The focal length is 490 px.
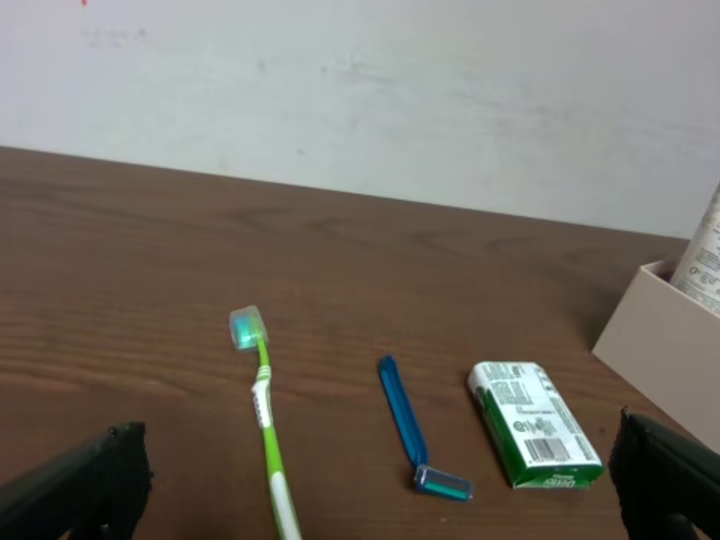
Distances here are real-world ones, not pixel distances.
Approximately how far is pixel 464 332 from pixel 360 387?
0.400 feet

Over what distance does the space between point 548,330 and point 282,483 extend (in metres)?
0.290

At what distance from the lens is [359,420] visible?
0.313 meters

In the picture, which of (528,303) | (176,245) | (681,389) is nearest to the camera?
(681,389)

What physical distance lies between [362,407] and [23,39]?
1.624ft

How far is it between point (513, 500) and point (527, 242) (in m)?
0.373

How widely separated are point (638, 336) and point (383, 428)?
0.740ft

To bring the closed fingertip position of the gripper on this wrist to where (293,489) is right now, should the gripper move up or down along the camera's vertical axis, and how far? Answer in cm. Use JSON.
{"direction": "down", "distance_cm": 8.5}

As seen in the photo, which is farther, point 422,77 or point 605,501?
point 422,77

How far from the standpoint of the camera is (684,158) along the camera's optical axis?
2.096 ft

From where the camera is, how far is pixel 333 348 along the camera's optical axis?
36.6cm

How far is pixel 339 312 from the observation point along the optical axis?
15.98 inches

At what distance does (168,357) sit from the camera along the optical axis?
0.328 metres

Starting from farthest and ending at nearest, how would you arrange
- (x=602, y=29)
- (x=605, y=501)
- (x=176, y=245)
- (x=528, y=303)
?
1. (x=602, y=29)
2. (x=528, y=303)
3. (x=176, y=245)
4. (x=605, y=501)

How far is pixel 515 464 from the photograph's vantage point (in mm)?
285

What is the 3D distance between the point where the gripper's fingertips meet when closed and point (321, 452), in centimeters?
20.8

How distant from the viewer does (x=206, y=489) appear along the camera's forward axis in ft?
0.834

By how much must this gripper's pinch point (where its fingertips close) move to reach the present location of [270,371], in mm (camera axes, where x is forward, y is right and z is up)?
(240, -62, -35)

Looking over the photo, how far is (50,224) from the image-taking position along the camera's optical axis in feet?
1.424

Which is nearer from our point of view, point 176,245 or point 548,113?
point 176,245

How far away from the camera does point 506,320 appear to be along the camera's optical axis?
0.445 m

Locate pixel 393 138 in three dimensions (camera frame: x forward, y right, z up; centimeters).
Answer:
(58.4, 4.1, 15.7)

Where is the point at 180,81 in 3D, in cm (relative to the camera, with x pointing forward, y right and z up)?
(52.6, -19.2, 20.2)

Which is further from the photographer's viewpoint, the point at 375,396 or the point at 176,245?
the point at 176,245

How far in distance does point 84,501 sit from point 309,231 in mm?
443

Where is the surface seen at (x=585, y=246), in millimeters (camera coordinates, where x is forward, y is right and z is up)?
(621, 292, 30)

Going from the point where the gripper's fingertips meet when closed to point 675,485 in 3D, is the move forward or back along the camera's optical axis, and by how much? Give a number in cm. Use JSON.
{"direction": "back", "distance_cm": 2.1}
